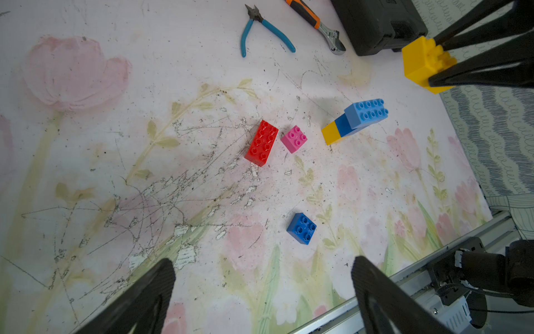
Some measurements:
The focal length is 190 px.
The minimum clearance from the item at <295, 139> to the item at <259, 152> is 0.016 meters.
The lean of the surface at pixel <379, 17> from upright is 89 deg.
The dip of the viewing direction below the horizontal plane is 64 deg.
